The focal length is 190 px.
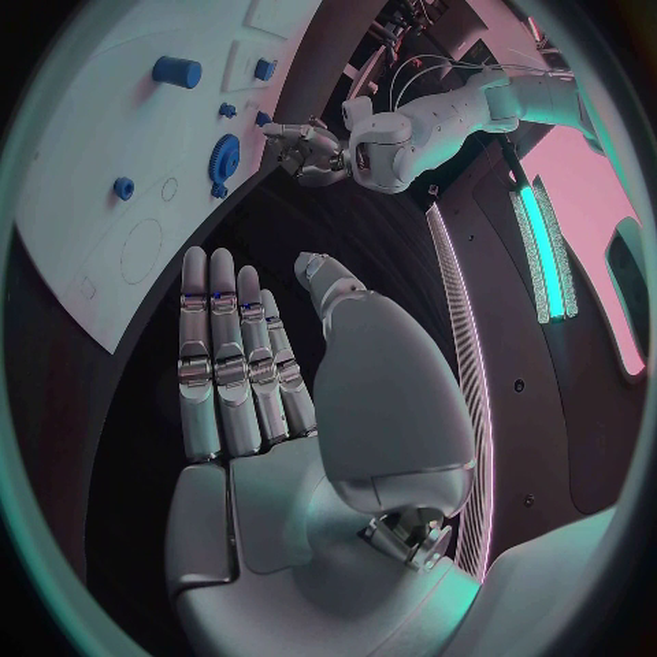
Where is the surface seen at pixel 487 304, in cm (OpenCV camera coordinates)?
(146.0, -16.8, 125.9)

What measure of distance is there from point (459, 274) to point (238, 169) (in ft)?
7.006

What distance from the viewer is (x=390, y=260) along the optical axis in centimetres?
124.6

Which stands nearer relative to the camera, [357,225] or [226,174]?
[226,174]

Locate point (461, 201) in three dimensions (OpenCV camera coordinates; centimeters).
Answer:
(184.2, -134.1, 184.1)

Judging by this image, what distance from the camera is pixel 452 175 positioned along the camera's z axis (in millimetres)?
2053

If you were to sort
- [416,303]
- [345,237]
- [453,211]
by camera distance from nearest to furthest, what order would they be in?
[345,237] → [416,303] → [453,211]

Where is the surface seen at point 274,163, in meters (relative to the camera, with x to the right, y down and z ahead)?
(-0.132, -0.359, 0.422)

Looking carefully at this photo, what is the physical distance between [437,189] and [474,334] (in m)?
2.053

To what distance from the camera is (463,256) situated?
1.647 metres

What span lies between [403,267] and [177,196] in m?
1.441

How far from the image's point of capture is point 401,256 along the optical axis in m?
1.381

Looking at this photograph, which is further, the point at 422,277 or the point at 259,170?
the point at 422,277

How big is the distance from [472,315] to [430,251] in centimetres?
84.0

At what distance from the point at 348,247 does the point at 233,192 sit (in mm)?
778

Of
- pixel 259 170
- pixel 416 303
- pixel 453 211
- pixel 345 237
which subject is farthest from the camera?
pixel 453 211

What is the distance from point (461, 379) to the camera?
1286 millimetres

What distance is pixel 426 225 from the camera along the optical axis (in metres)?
2.247

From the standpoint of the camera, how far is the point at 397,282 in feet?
3.974

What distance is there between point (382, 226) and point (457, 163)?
2.091m

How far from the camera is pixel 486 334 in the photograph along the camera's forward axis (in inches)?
47.49

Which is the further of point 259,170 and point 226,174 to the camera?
point 259,170

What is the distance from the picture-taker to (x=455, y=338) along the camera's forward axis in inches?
58.73
